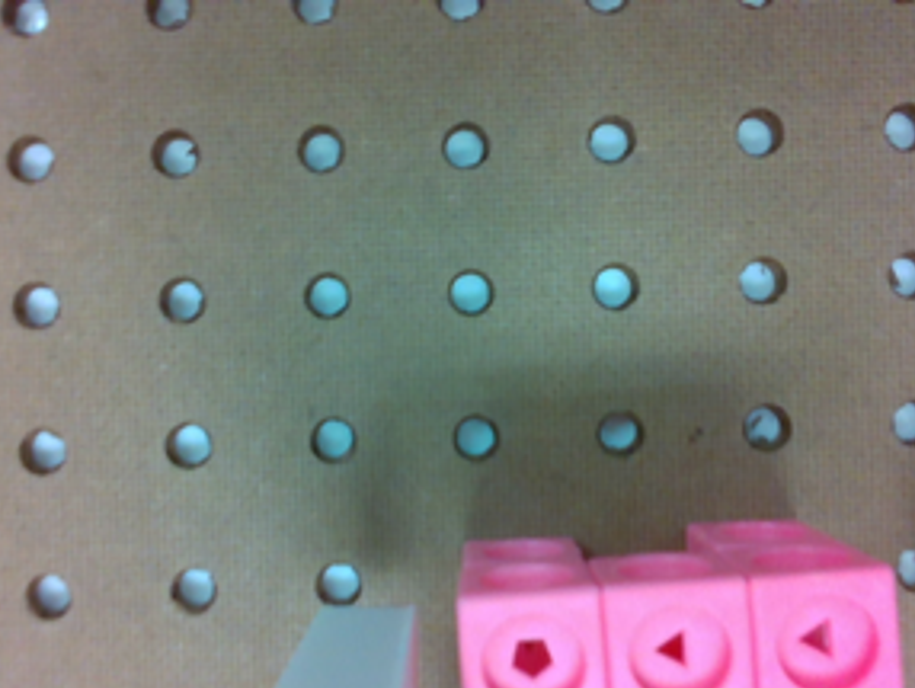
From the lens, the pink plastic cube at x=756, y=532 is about 161 mm away.
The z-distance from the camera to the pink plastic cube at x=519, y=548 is 163 mm.
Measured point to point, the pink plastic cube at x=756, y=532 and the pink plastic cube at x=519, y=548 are 39 mm apart.
